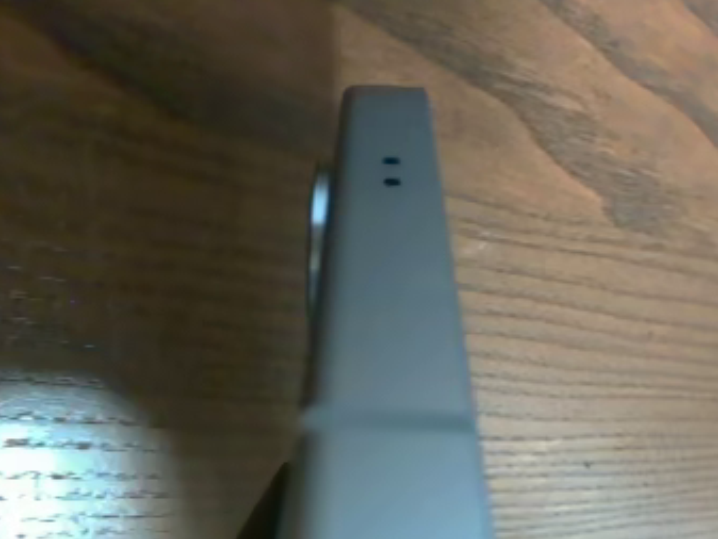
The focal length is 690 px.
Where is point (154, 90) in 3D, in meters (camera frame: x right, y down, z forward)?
(-0.023, -0.020, 0.078)

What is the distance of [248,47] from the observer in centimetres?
8.2

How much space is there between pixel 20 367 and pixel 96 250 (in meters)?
0.018

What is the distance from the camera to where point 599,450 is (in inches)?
6.29

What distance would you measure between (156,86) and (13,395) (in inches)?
1.65

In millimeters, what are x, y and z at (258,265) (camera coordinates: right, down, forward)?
(-14, -1, 95)

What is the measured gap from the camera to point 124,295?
8.6cm

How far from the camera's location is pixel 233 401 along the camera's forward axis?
102 mm

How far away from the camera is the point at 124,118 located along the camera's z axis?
78 millimetres

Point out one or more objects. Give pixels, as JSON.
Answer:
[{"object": "phone", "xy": [382, 365]}]

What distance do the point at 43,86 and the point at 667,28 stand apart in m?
0.097

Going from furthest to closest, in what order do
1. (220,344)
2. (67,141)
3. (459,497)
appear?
(220,344), (67,141), (459,497)

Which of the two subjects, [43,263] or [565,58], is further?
[565,58]

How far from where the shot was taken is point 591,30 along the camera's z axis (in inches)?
4.23

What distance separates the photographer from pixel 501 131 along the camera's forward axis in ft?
0.349

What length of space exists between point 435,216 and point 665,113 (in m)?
0.077

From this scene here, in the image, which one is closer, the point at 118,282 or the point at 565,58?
the point at 118,282

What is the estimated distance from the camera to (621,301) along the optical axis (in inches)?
5.53
